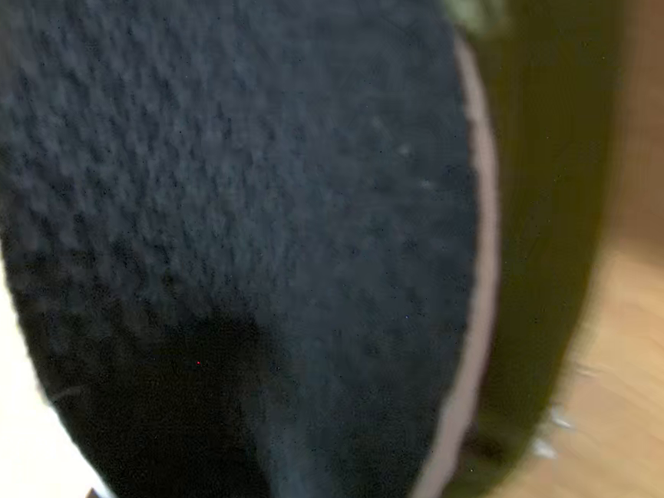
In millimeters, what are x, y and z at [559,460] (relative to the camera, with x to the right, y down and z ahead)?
(57, 51, 165)

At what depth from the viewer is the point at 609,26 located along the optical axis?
0.128 m

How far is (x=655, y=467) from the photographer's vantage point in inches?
6.24

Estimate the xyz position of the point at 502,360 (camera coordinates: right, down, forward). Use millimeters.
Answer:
(43, 27, 159)

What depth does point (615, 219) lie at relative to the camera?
0.141 metres

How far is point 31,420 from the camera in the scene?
0.763 feet

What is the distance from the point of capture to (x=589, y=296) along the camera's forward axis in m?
0.149

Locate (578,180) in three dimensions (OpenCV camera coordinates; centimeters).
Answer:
(5.7, -1.7, 14.0)

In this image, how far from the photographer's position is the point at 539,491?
0.169m

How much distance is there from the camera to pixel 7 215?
2.39 inches

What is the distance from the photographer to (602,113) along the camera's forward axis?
13.4 cm

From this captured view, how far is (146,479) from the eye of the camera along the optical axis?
6.8 cm
